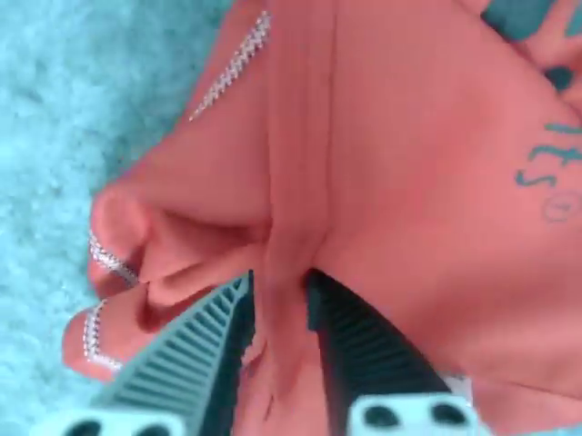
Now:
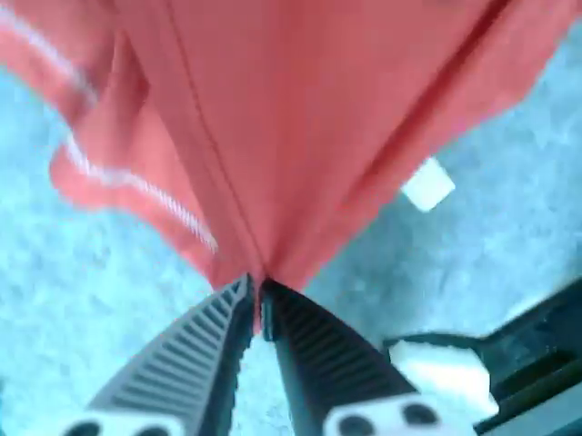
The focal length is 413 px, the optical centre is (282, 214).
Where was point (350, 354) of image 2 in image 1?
on the gripper
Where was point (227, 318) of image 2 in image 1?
on the gripper
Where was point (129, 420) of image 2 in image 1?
on the gripper
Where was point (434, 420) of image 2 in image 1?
on the gripper
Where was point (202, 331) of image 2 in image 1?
on the gripper
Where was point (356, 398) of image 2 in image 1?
on the gripper
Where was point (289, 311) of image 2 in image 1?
on the gripper
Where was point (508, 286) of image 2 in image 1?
out of view
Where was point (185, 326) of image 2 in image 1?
on the gripper
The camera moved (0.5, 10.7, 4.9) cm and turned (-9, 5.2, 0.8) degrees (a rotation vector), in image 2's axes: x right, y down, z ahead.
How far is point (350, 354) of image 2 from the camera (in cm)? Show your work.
In image 1: it moves with the camera, so can't triangulate
Depth by eye ≈ 9.5 cm
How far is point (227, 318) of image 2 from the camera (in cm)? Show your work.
In image 1: it moves with the camera, so can't triangulate
Depth by eye ≈ 10.8 cm
